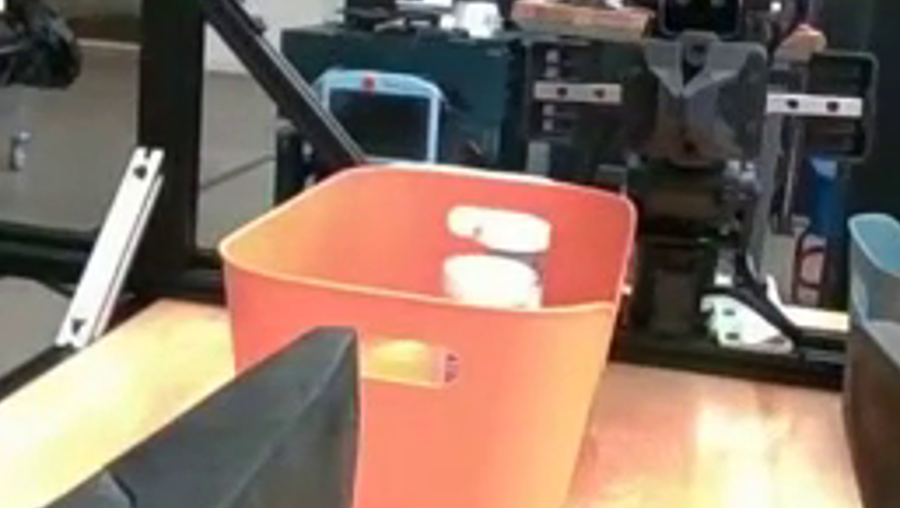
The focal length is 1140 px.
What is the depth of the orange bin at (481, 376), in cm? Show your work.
Actual span: about 16.5 cm
Edges: (231, 311), (600, 377)
Span in pixels = sqrt((600 - 231)^2 + (377 - 311)^2) = 375 px
Depth = focal length * actual span / span in pixels = 1140 * 16.5 / 375 = 50.2 cm
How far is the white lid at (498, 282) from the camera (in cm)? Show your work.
Actual span: about 4.6 cm
Edges: (442, 282), (537, 282)
Span in pixels = 537 - 442 = 95 px
Depth = focal length * actual span / span in pixels = 1140 * 4.6 / 95 = 55.2 cm
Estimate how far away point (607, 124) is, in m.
0.63
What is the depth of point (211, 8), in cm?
76.9
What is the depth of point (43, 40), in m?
0.90
